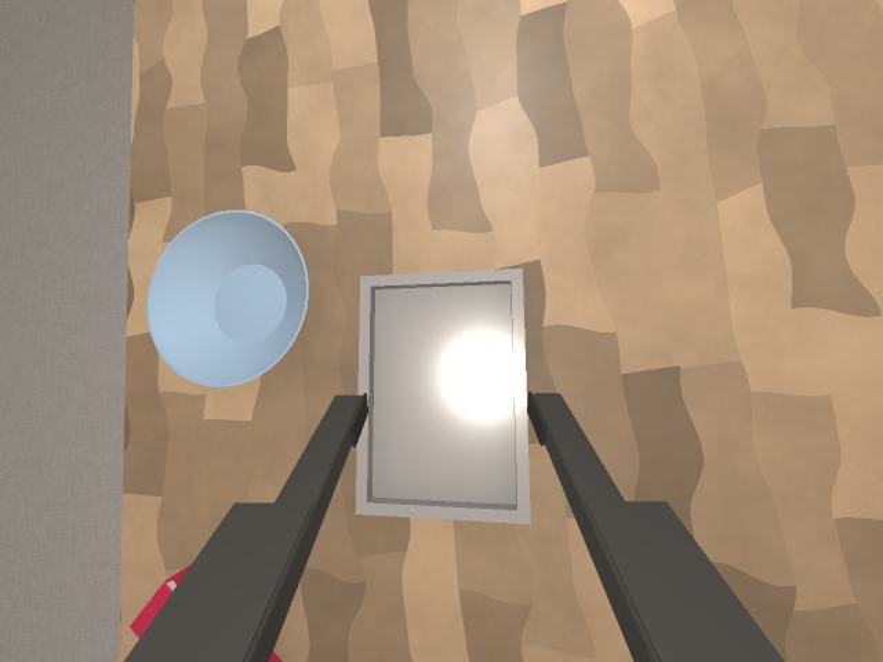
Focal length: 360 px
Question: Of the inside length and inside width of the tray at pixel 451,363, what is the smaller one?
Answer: 102 millimeters

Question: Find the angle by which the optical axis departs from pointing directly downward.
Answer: 11°

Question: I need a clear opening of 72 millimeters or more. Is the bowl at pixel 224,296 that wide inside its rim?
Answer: yes

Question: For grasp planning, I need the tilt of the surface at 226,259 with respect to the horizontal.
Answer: 35°

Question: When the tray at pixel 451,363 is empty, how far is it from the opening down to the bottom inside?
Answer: 11 millimeters

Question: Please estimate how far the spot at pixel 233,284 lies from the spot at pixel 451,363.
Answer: 194 millimeters

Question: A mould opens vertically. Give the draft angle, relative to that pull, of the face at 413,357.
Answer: 90°

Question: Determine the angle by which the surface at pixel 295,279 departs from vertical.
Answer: 51°

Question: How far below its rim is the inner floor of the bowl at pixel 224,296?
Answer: 28 millimeters

